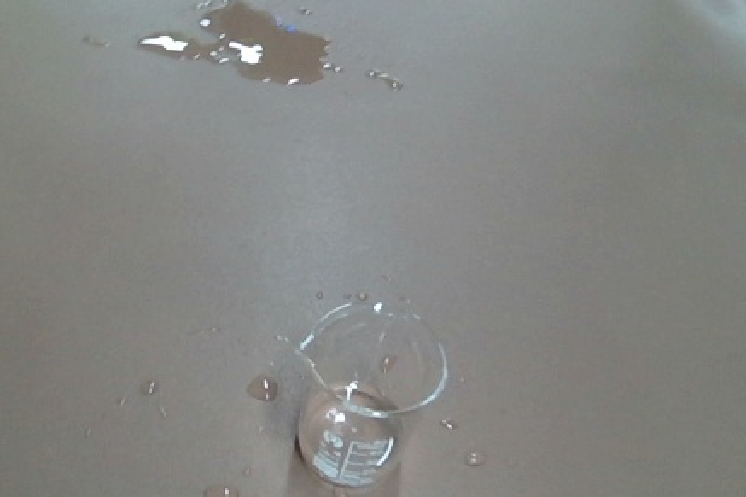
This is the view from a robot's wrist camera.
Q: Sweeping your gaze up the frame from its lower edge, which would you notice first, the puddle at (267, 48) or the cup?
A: The cup.
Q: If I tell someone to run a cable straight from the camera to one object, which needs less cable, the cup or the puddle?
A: The cup.
